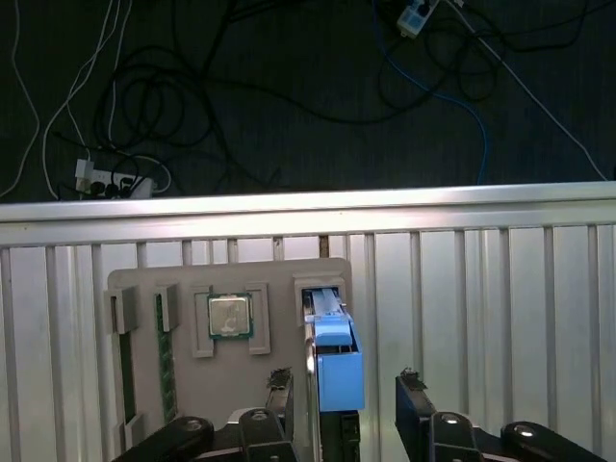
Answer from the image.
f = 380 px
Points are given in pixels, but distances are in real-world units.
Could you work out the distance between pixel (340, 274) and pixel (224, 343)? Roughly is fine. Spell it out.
eleven centimetres
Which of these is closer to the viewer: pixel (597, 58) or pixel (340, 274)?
pixel (340, 274)
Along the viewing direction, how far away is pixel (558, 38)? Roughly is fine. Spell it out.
one hundred fourteen centimetres
